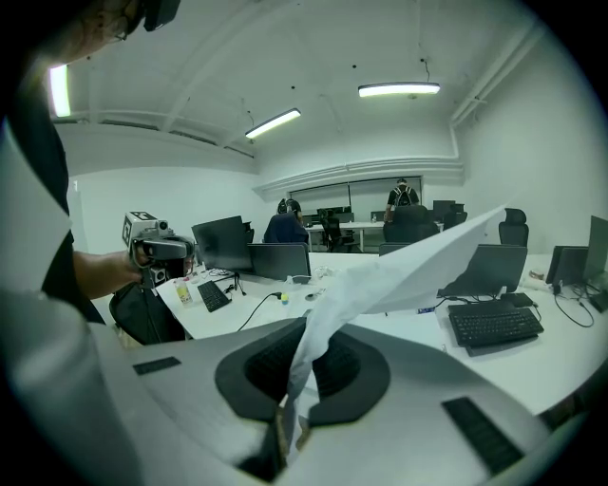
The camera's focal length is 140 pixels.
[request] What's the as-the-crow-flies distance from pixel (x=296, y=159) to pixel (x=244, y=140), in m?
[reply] 1.632 m
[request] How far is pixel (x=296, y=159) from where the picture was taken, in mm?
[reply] 3486 mm
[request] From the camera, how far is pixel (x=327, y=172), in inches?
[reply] 122.2 in
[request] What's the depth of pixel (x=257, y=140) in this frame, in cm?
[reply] 351.9 cm
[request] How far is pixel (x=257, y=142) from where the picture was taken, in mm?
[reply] 3610 mm
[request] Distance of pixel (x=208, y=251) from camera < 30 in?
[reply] no
